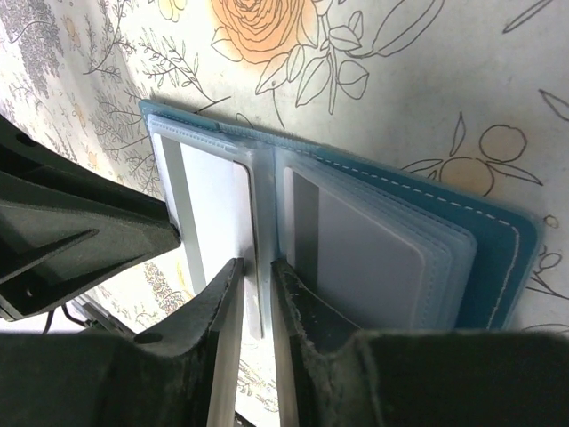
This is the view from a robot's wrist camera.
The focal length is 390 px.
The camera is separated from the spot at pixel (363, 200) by 0.10 m.
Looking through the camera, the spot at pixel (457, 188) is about 0.09 m away.
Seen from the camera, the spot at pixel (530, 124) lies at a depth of 0.08 m.
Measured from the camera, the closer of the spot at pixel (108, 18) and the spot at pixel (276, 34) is the spot at pixel (276, 34).
